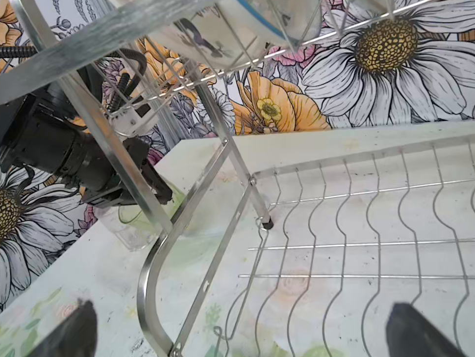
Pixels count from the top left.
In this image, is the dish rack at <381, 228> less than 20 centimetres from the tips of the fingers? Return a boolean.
False
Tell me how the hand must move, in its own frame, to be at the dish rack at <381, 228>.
17.6 centimetres right, then 19.5 centimetres down, then 25.4 centimetres forward
